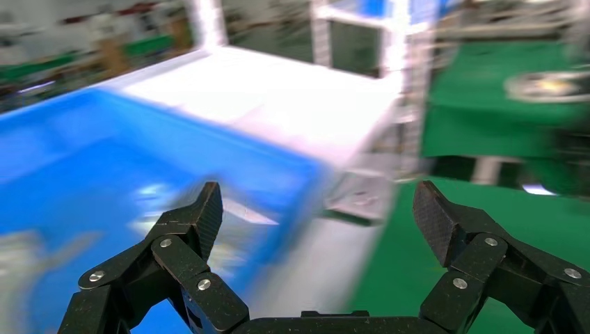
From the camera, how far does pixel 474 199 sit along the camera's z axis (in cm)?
67.9

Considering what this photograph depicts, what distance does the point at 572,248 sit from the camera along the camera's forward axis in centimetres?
54.5

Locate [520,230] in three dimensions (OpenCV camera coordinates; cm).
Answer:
(44.3, 11.9, 59.3)

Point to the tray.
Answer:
(104, 160)

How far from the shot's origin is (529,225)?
1.975 feet

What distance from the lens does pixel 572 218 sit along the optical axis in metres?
0.601

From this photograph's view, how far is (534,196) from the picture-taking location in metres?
0.664

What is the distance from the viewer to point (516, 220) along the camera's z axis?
0.615 meters

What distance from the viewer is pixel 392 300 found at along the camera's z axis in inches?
19.98

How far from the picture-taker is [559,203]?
63.7 centimetres
